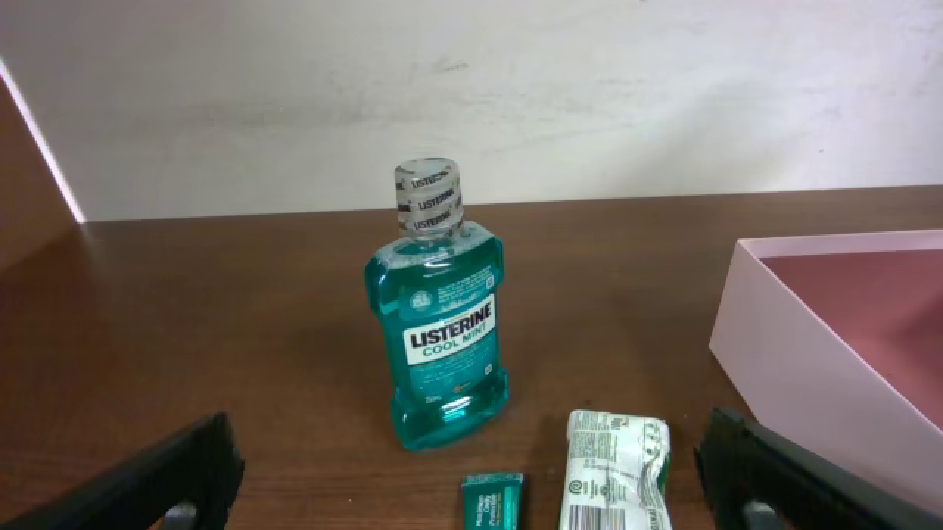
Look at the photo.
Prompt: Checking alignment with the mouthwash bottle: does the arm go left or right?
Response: Left.

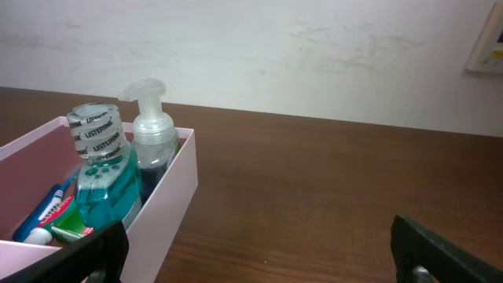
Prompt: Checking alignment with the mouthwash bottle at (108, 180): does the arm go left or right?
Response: Left.

